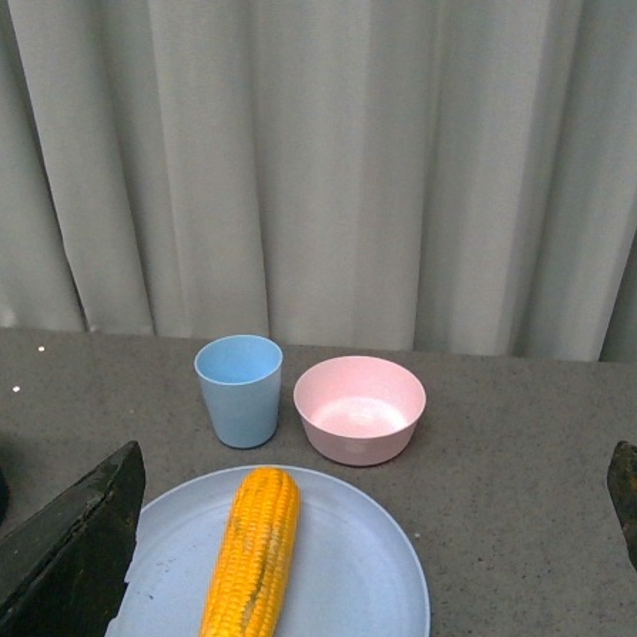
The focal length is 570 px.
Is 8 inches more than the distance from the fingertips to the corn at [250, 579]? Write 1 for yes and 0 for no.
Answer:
0
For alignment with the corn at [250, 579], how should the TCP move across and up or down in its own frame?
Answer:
left by 2.0 inches, down by 9.3 inches
